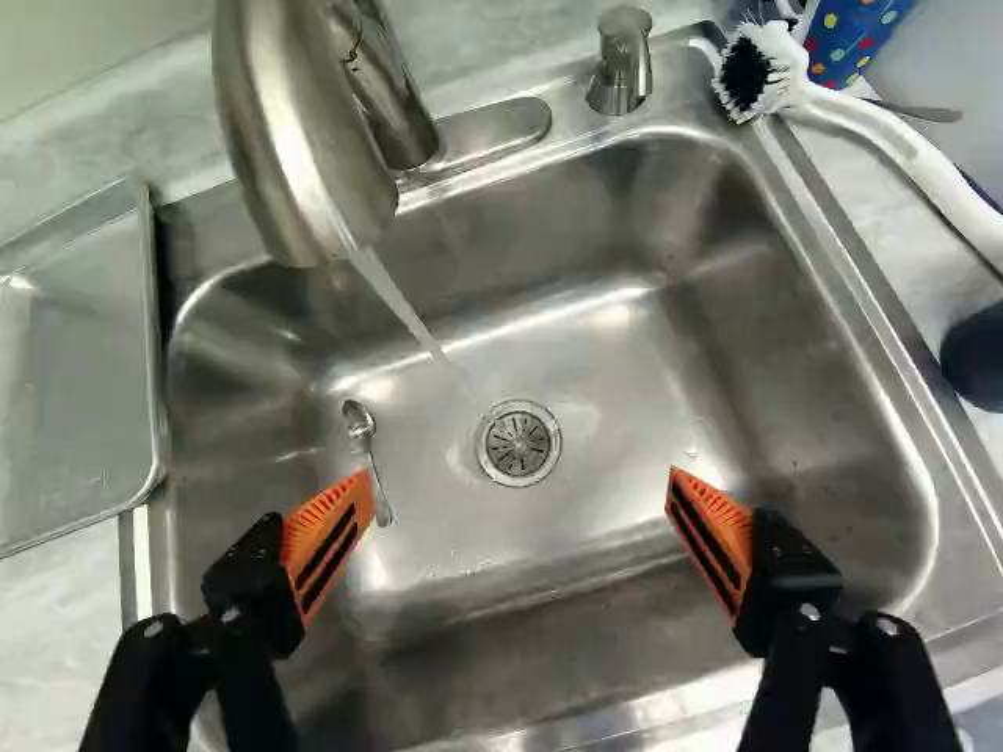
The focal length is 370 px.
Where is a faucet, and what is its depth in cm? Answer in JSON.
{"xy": [290, 149], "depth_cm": 11.2}
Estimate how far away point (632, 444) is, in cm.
47.4
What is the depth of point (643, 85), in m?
0.259
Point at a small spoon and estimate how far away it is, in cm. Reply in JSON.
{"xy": [372, 458], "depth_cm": 50.4}
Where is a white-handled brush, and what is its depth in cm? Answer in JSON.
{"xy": [894, 141], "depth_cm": 27.7}
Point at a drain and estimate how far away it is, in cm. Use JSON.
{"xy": [517, 444], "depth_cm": 50.0}
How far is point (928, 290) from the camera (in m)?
0.265
